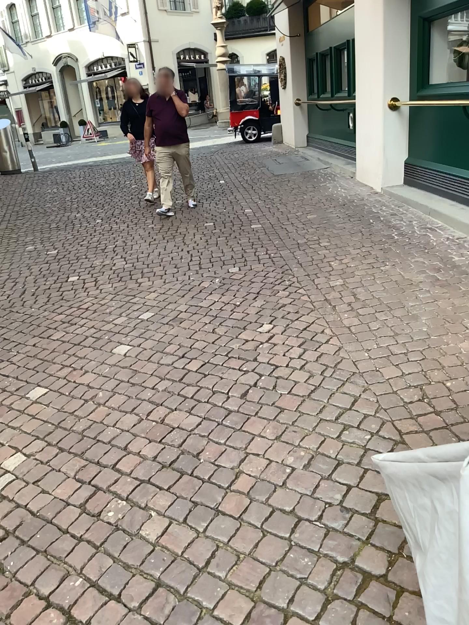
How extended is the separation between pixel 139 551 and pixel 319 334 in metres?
1.70

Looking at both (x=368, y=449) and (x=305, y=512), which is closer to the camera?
(x=305, y=512)

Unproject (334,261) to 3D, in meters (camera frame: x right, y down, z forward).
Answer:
(0.83, -0.37, 4.28)

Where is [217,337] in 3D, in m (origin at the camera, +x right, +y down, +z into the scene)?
(-0.10, 0.20, 3.28)

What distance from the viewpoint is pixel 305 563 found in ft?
5.49

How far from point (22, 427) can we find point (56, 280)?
241cm

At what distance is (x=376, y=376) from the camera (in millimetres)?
2619

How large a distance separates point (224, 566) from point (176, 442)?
74 centimetres

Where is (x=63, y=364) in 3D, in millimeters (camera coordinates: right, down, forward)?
(-1078, 369, 3299)

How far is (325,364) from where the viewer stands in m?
2.81

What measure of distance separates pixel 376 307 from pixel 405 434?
4.28ft

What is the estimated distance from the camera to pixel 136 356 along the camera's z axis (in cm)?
321

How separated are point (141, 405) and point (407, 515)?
72.9 inches

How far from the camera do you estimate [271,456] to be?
2.18 m

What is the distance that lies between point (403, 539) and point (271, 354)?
4.59 feet

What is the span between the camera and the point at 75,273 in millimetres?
4984

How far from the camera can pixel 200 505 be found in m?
1.99

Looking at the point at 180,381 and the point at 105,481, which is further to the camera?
the point at 180,381

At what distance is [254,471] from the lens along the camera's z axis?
212 cm

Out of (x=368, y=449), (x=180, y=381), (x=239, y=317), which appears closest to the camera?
(x=368, y=449)

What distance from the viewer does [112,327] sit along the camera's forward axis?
3.69 meters

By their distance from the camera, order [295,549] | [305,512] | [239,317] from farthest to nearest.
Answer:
[239,317] > [305,512] > [295,549]
